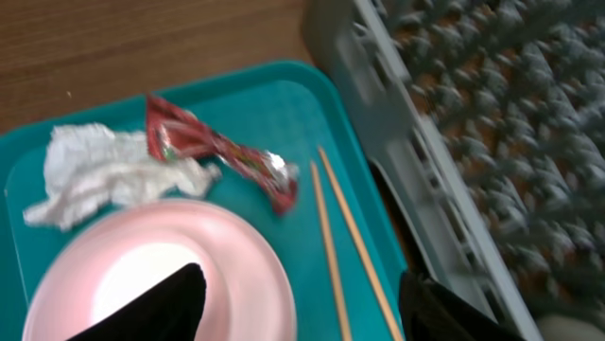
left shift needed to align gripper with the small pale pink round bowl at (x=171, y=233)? yep
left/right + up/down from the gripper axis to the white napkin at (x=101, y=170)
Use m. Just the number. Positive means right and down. (-0.15, 0.03)
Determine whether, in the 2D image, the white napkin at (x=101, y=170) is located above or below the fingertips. above
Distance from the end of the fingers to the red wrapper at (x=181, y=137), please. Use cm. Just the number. 18
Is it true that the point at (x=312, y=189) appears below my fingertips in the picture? nope
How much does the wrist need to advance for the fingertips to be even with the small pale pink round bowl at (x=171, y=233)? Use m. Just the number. 0.12
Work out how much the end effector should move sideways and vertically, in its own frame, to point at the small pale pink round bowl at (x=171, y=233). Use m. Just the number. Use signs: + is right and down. (-0.10, 0.08)
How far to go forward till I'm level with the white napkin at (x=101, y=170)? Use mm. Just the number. 136
